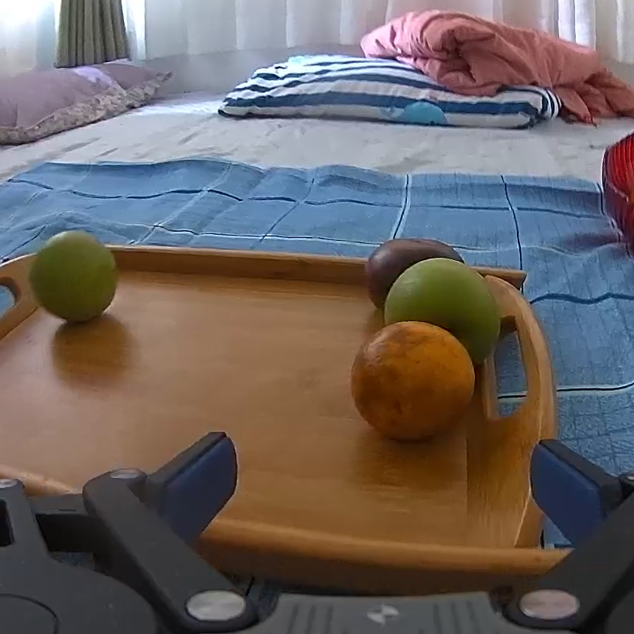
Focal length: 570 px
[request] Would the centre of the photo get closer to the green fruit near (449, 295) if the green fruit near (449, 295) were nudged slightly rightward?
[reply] no
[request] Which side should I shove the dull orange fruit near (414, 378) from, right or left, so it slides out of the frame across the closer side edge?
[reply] left
